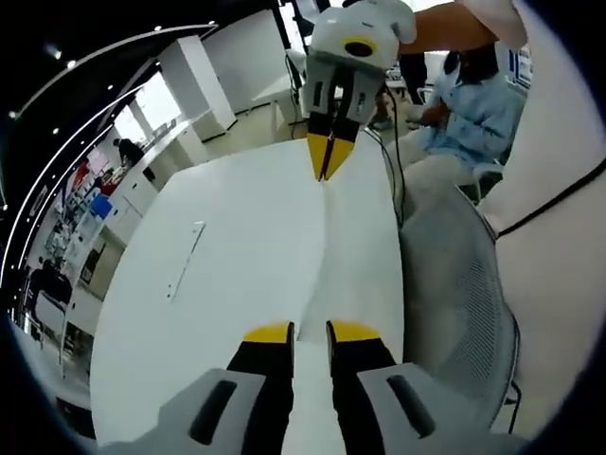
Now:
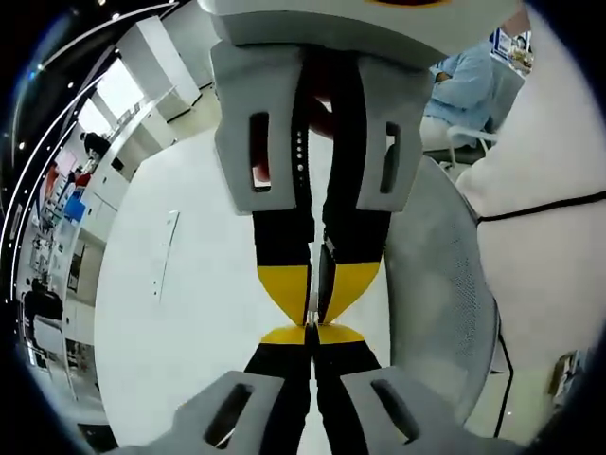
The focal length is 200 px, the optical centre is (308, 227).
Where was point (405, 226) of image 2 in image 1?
[427, 254]
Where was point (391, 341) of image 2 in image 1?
hidden
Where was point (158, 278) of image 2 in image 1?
[174, 282]
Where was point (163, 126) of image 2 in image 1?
[197, 145]
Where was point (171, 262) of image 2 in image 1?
[190, 269]
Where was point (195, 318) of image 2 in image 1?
[204, 326]
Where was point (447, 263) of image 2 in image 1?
[467, 290]
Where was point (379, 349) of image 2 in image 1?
hidden
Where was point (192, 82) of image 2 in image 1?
[228, 108]
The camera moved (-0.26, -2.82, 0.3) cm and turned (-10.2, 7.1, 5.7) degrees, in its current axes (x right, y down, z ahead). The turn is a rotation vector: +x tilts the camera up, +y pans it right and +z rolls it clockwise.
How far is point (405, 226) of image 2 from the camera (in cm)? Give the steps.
Same point in image 1: (427, 254)
Lens distortion: too large to triangulate
Estimated depth: about 34.6 cm
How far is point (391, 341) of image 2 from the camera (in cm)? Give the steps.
Same point in image 1: hidden, so can't triangulate
Estimated depth: about 30.9 cm
